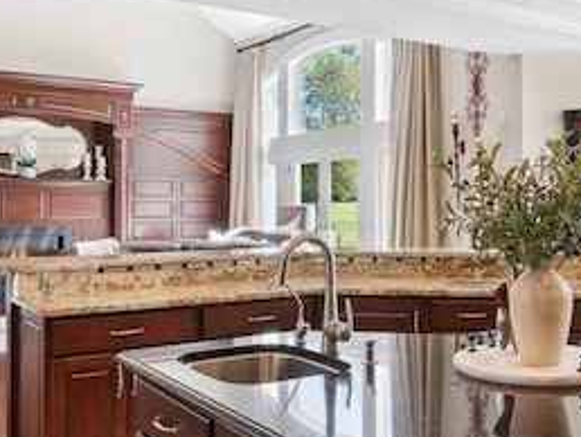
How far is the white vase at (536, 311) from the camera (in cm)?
184.8
